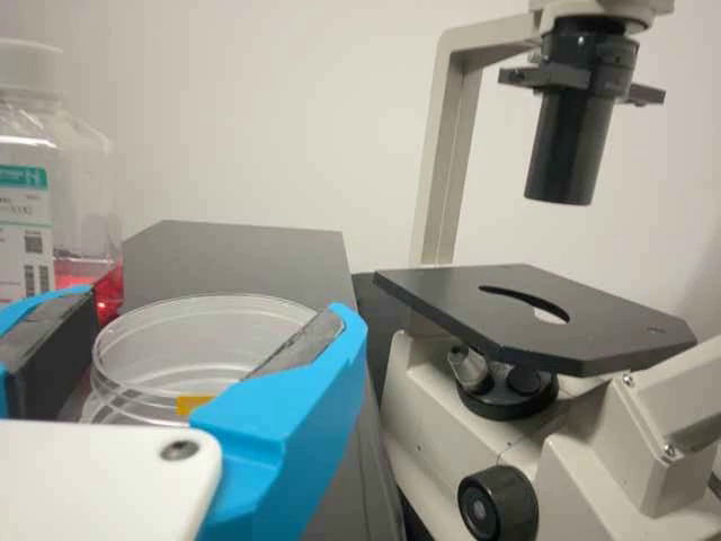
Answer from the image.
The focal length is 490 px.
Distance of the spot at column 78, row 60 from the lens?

40.1 inches.

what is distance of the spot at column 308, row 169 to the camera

43.0 inches.

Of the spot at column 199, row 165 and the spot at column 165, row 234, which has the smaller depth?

The spot at column 165, row 234.

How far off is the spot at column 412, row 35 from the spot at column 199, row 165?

20.9 inches.

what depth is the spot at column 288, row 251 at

22.1 inches.

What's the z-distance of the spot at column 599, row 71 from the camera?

12.1 inches.

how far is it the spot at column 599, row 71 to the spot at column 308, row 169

32.8 inches.

